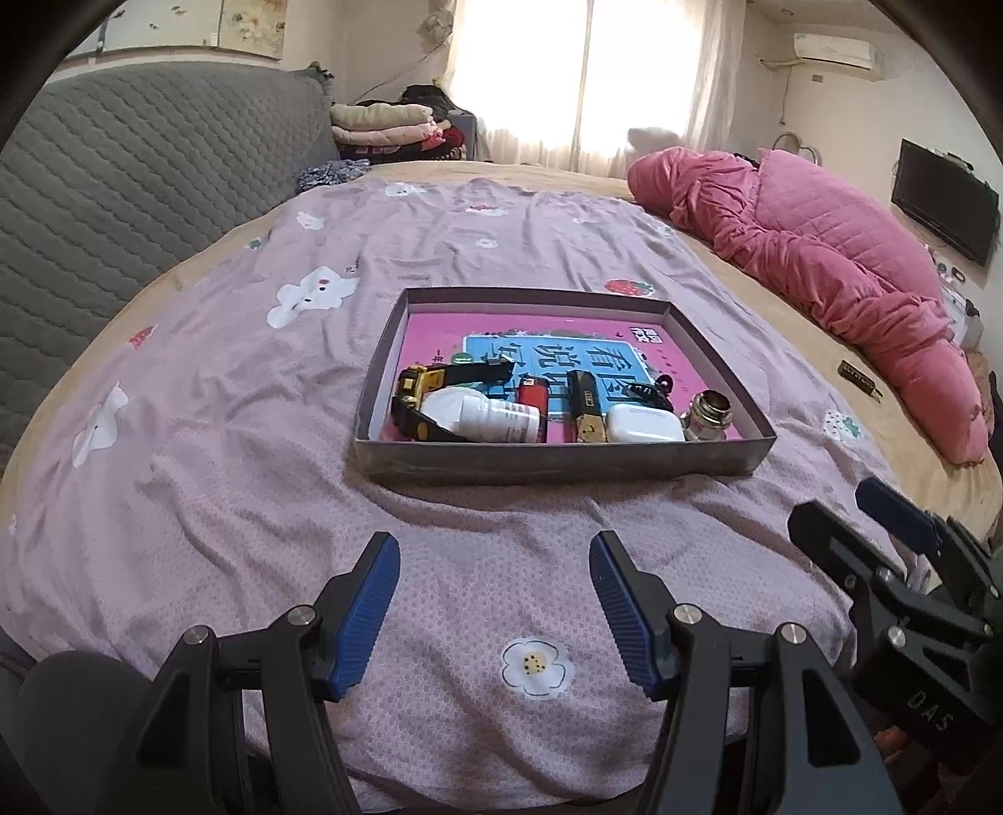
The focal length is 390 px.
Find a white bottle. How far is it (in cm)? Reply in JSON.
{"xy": [486, 415], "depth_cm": 22.8}
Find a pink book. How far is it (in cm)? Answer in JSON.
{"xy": [439, 339], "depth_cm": 35.2}
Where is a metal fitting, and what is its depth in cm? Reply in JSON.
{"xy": [709, 414], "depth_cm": 25.4}
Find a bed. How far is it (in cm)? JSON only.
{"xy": [207, 439], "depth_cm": 24.1}
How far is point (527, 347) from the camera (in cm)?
34.8
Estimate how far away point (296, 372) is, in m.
0.309
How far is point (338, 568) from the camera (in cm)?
18.5
